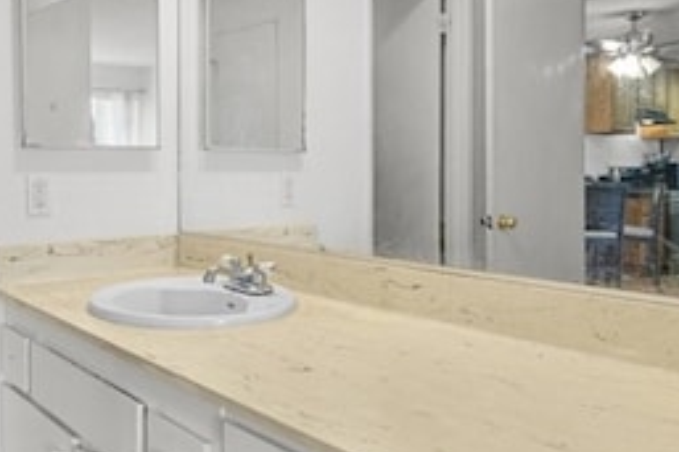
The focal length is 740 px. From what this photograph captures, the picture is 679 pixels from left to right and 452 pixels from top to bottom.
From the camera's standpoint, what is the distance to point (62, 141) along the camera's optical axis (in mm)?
2001

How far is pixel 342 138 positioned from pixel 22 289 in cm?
92

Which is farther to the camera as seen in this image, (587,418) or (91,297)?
(91,297)

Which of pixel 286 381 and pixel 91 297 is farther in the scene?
pixel 91 297

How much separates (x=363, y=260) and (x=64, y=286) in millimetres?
817

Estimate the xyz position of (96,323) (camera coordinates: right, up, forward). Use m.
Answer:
(-0.50, -0.19, 1.53)

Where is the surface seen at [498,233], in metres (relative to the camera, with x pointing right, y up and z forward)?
(0.32, -0.01, 1.49)

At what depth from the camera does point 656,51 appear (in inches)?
47.4

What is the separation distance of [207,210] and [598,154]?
126cm

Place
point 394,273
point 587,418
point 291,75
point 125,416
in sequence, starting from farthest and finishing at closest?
point 291,75 → point 394,273 → point 125,416 → point 587,418

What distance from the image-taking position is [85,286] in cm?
197

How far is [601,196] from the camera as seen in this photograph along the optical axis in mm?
1303

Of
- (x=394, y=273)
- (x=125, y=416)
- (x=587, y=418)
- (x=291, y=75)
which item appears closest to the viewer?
(x=587, y=418)

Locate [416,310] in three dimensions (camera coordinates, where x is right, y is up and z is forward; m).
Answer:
(0.17, -0.18, 1.62)

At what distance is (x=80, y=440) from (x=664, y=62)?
1.32 m

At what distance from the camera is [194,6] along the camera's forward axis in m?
2.21

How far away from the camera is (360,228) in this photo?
5.94ft

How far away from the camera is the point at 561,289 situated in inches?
53.6

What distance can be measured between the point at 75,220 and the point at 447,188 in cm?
110

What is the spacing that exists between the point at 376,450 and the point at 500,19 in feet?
3.03

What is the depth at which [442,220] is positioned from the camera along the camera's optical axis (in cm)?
162

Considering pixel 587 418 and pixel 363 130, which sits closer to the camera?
pixel 587 418

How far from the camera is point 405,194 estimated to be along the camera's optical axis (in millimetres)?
1703
